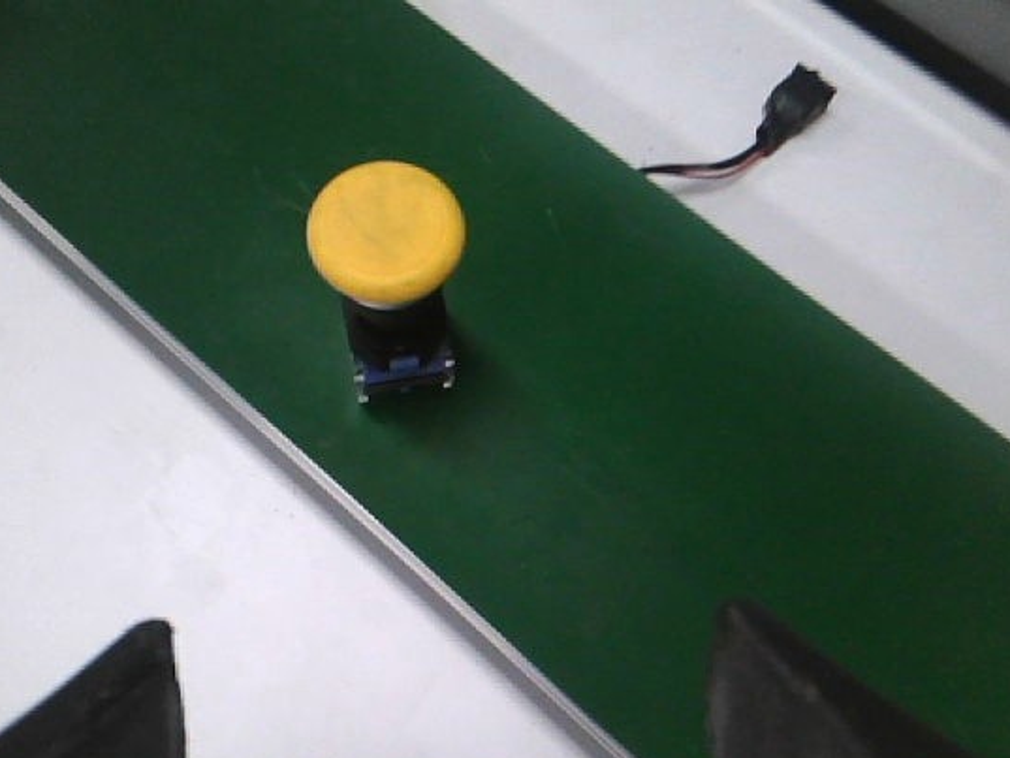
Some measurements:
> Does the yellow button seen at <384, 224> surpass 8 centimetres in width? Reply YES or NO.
NO
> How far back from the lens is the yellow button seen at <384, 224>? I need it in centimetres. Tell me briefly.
Around 21.3 centimetres.
